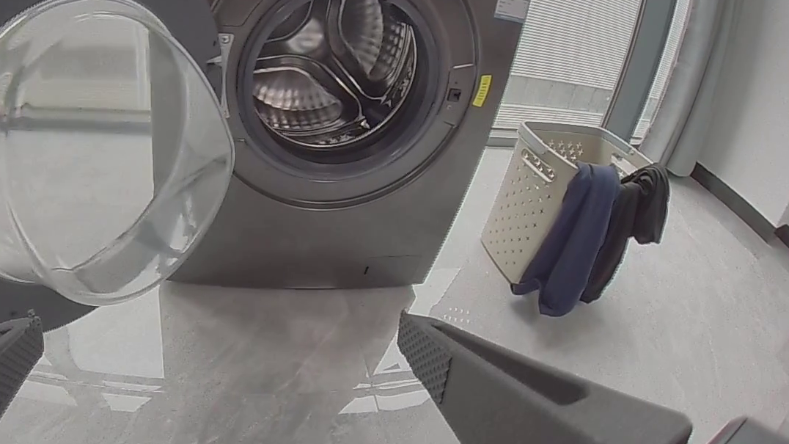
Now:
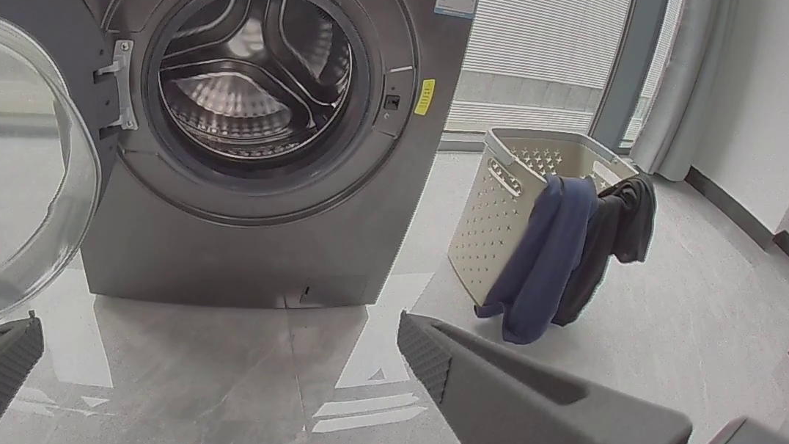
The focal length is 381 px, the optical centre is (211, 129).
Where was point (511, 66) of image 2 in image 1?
[519, 66]
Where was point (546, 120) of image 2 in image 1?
[557, 118]
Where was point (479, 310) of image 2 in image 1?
[516, 287]
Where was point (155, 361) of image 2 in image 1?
[229, 341]
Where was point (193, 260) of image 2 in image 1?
[266, 242]
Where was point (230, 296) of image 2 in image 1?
[294, 278]
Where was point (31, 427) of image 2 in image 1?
[114, 411]
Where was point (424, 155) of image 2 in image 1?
[477, 143]
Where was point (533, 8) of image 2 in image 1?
[551, 10]
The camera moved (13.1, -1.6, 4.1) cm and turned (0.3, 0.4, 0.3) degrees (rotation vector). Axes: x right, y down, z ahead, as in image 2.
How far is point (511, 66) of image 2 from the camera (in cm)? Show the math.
In image 1: (519, 66)
Lens distortion: too large to triangulate
Depth ≈ 131.4 cm
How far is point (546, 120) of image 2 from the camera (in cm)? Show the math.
In image 1: (557, 118)
Lens distortion: too large to triangulate
Depth ≈ 142.9 cm
